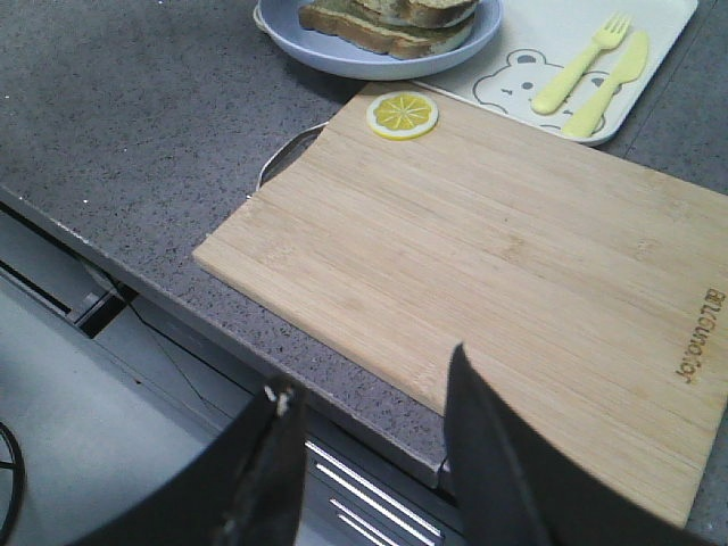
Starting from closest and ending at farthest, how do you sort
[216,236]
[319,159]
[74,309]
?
1. [216,236]
2. [319,159]
3. [74,309]

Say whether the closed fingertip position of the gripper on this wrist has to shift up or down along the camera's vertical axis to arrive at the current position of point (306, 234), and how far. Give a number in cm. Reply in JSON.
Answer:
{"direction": "up", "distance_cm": 5.0}

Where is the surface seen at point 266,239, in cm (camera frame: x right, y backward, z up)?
(-6.6, -39.6, 1.4)

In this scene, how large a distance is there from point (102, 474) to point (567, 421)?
112.4 cm

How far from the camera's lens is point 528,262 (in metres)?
0.370

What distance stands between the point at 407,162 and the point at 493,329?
155 mm

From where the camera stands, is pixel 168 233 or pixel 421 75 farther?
pixel 421 75

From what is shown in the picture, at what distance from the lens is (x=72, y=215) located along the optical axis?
1.453 feet

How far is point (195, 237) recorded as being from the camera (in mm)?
422

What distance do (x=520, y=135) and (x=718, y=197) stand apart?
5.60 inches

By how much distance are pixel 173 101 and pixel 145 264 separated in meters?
0.186

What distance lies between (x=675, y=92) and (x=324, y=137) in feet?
0.993

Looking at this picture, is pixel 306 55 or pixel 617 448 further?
pixel 306 55

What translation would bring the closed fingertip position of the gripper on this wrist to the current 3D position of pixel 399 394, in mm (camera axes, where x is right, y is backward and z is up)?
(21, -222, -49)

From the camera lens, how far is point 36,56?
578mm

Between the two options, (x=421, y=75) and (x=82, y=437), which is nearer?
(x=421, y=75)

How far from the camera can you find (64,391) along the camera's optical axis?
1.278 metres

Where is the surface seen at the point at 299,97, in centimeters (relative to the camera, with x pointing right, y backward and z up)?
(-5.6, -51.3, 14.8)

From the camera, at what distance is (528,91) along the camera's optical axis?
0.492m

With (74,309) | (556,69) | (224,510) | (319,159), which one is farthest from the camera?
(74,309)

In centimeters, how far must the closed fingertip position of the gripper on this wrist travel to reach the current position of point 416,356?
22.3

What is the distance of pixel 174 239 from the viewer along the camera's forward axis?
422 mm

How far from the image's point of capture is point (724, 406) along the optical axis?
305 millimetres

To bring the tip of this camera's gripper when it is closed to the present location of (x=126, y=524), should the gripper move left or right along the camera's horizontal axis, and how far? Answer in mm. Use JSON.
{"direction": "left", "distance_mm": 30}

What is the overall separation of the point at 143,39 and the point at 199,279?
32.4 centimetres

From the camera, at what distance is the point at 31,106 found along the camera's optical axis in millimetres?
529

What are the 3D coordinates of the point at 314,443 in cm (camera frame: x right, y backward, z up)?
(-4.0, -49.4, -16.1)
